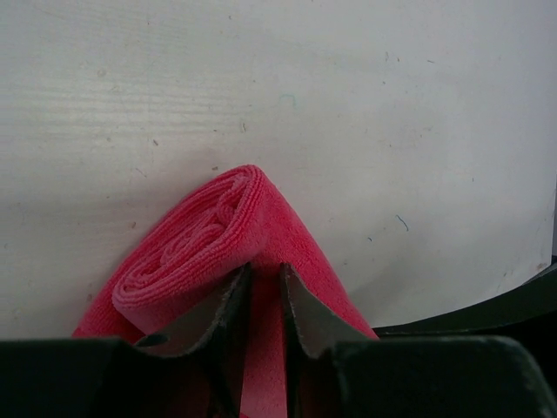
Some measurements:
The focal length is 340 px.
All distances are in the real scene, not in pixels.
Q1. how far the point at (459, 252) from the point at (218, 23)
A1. Roughly 319 millimeters.

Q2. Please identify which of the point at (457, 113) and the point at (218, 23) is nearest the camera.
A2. The point at (218, 23).

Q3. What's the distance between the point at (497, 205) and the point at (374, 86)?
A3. Roughly 263 millimeters.

